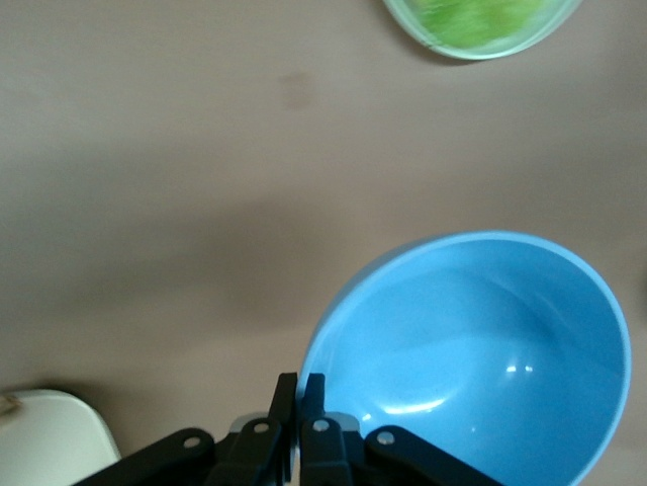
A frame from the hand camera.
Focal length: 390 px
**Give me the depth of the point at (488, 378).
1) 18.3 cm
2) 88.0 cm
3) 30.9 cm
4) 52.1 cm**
1) 18.3 cm

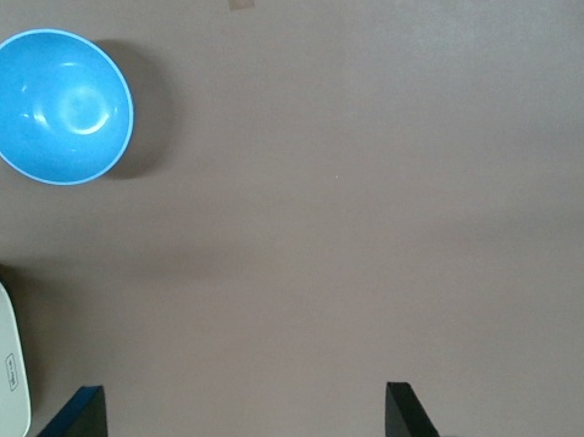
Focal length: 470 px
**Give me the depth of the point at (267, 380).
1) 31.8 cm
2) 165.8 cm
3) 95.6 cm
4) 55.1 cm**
4) 55.1 cm

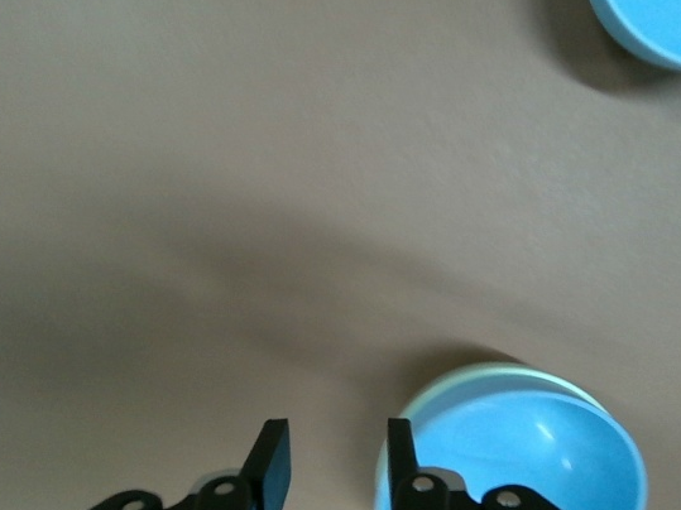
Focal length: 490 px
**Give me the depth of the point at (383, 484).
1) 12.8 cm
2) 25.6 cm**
2) 25.6 cm

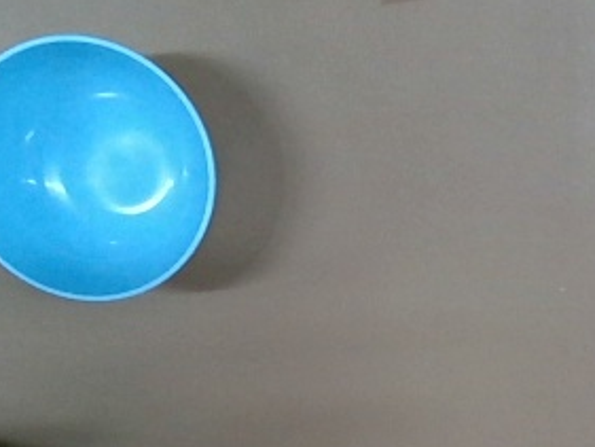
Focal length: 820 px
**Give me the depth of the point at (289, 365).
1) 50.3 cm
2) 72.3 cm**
1) 50.3 cm

